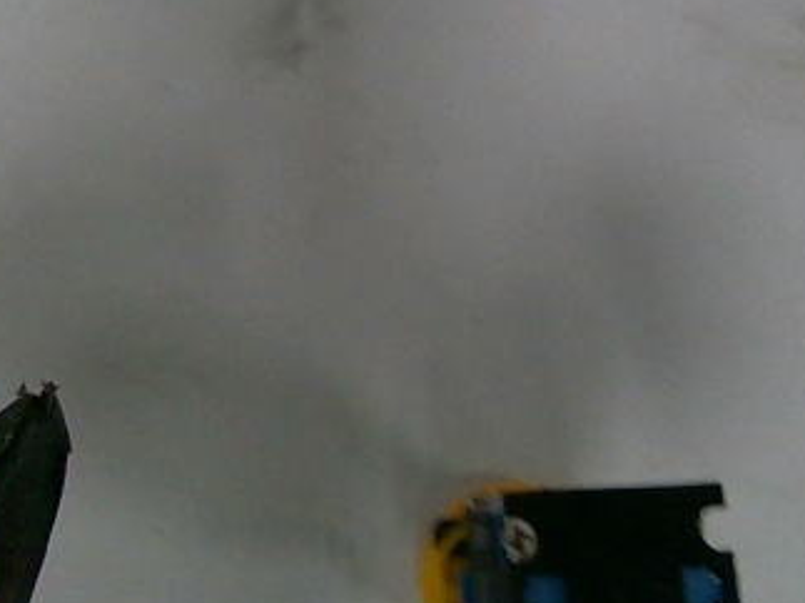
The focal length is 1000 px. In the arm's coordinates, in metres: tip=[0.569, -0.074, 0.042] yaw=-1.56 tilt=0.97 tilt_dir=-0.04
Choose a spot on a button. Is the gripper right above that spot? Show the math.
Button: pixel (549, 599)
Where the gripper would land: (354, 532)
Offset right in the image ≈ 0.021 m
Offset up in the image ≈ -0.016 m
Image right, in the arm's axes = (cos(yaw), sin(yaw)) = (cos(-1.56), sin(-1.56)) = (0.011, -1.000)
Image up, in the arm's axes = (-sin(yaw), cos(yaw)) = (1.000, 0.011)
Move = offset right × image right + offset up × image up = 0.021 × (0.011, -1.000) + (-0.016) × (1.000, 0.011) = (-0.016, -0.021) m
Target = tip + move = (0.569, -0.074) + (-0.016, -0.021) = (0.553, -0.095) m
Length of the move = √((-0.016)² + (-0.021)²) = 0.026 m
Lined up (within 0.02 m)? 0.026 ≥ 0.02, so no
